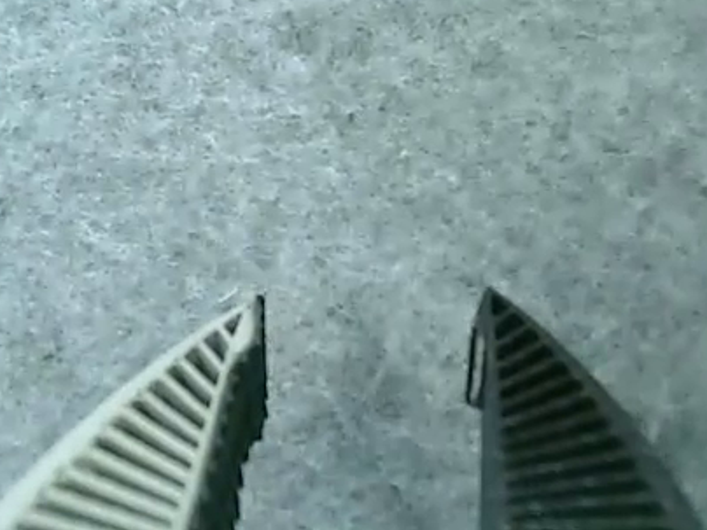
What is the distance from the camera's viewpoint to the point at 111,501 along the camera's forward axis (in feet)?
0.297

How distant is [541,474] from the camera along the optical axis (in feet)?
0.307

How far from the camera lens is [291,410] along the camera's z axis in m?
0.145

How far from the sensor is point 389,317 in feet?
0.487

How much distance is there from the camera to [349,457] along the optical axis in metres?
0.144

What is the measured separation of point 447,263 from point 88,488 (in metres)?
0.080

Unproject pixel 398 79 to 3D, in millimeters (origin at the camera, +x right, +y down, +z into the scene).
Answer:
(9, -37, 157)

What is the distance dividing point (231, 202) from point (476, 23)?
0.061 metres

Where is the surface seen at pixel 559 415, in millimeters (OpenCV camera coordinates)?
(27, 19, 103)

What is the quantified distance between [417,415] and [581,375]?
0.142 feet

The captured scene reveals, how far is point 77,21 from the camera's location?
6.22 inches

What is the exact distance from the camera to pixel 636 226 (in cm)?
15.2

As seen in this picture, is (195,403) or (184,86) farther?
(184,86)

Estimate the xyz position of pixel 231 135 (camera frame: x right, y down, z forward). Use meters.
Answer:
(-0.024, -0.025, 0.154)

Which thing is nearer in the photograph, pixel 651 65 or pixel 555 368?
pixel 555 368

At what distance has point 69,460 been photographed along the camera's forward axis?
96 millimetres

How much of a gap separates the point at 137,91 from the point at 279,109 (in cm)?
2.8

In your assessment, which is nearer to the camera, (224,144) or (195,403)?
(195,403)

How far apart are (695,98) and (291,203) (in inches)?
3.28

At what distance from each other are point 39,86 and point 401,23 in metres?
0.073

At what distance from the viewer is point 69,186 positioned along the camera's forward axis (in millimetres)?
152
